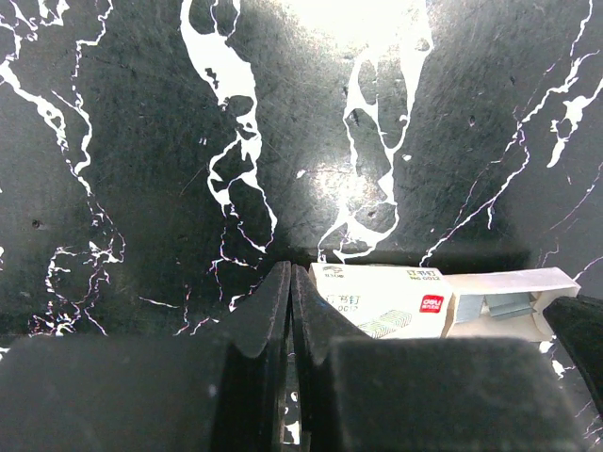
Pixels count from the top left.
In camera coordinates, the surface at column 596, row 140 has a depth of 140 mm.
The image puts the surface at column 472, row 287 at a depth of 147 mm.
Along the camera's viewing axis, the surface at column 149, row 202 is 132 mm out.
